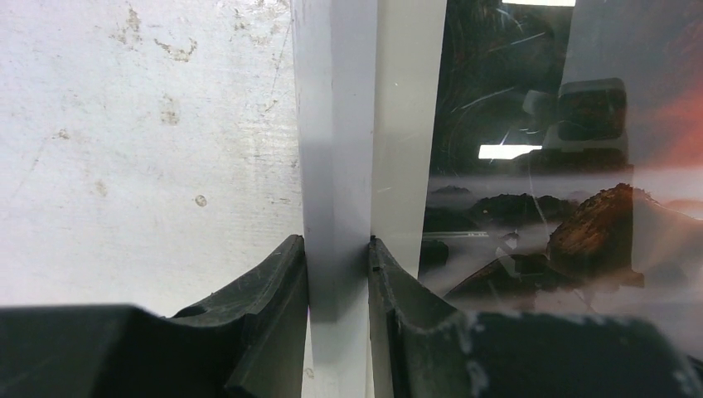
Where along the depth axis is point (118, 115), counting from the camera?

179 mm

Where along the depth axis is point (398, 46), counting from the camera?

140 mm

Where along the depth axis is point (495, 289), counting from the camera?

186 mm

